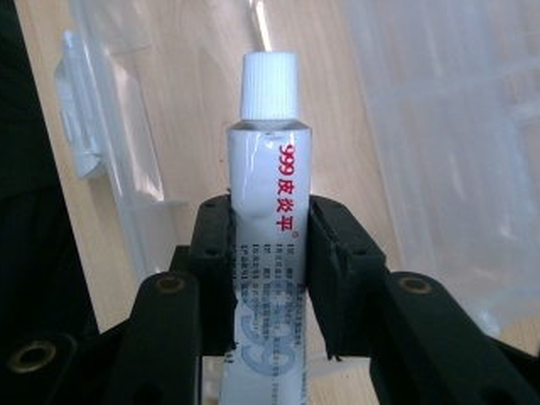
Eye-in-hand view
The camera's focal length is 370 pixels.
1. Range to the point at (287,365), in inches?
About 3.9 in
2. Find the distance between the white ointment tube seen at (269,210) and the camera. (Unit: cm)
About 9.4 cm
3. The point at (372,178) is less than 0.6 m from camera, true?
Yes
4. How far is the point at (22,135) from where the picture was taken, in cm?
About 26.4 cm
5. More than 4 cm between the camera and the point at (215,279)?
Yes
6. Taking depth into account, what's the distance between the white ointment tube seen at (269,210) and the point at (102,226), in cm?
About 21.3 cm
